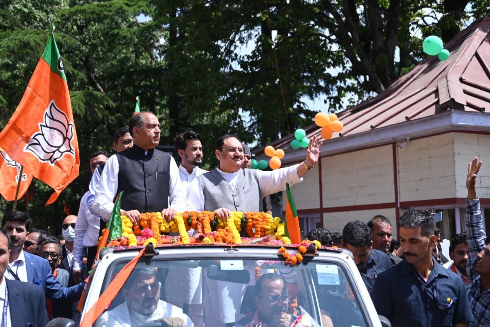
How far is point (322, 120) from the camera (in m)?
10.898
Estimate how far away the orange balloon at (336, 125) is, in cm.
1090.6
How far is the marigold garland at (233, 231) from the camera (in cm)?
454.7
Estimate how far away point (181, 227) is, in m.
4.441
